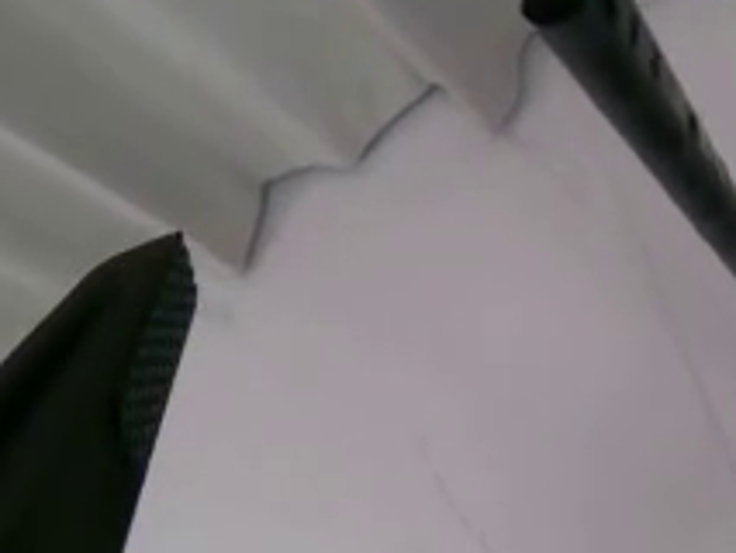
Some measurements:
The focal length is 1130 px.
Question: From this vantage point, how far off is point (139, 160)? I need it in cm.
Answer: 136.9 cm.

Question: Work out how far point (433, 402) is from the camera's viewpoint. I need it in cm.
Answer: 126.4 cm.

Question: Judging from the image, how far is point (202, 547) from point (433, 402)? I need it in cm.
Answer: 34.2 cm.

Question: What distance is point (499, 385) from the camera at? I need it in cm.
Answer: 122.5 cm.

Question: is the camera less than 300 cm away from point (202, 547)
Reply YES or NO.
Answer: YES.

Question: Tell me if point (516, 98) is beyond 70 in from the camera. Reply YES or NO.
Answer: NO.

